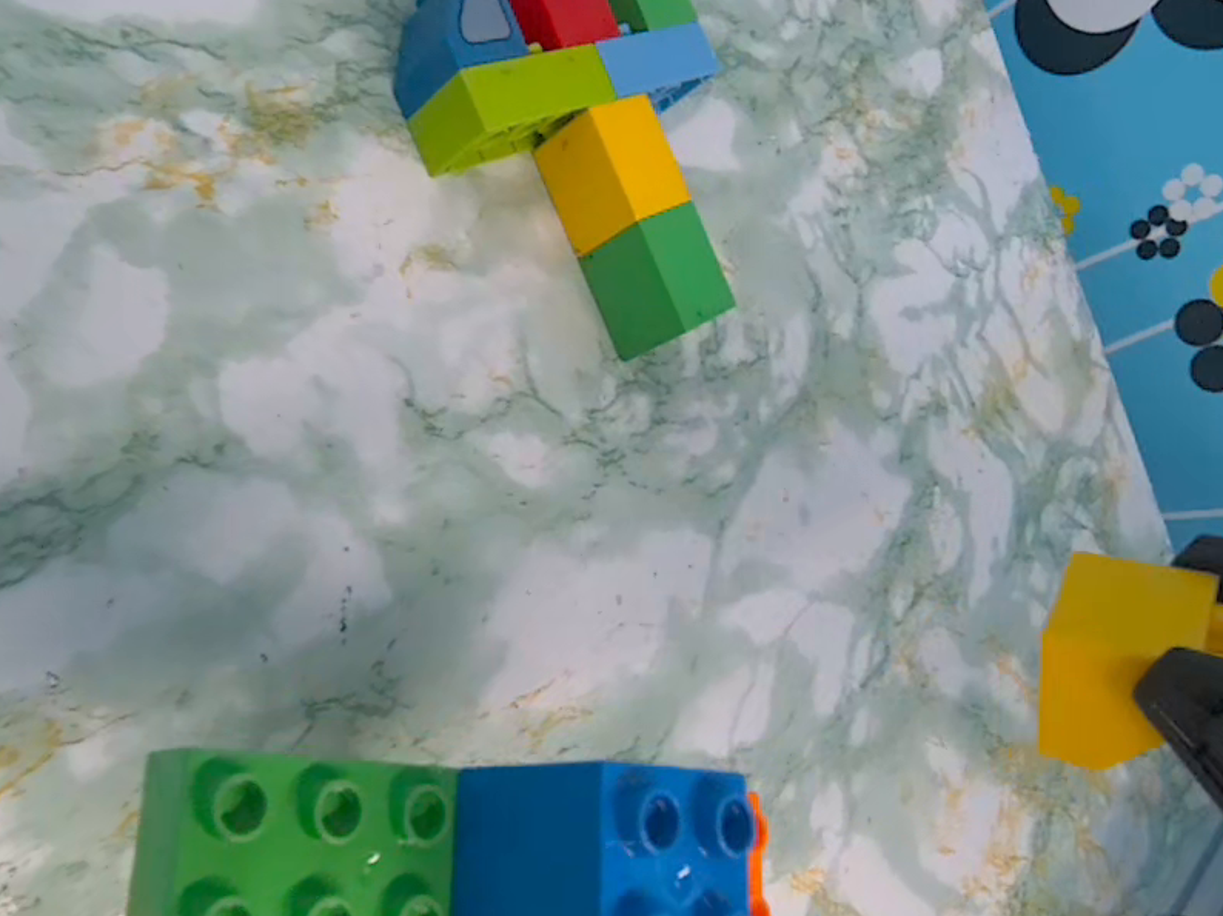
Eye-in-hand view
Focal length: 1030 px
For the yellow square near x=609, y=157, the width is 4.3 centimeters.
Comparing how far the yellow square near x=609, y=157 and the blue brick near x=598, y=875 are from the camera, the farther is the yellow square.
The vector from the blue brick near x=598, y=875 to the yellow square near x=609, y=157 has a length of 24.7 centimeters.
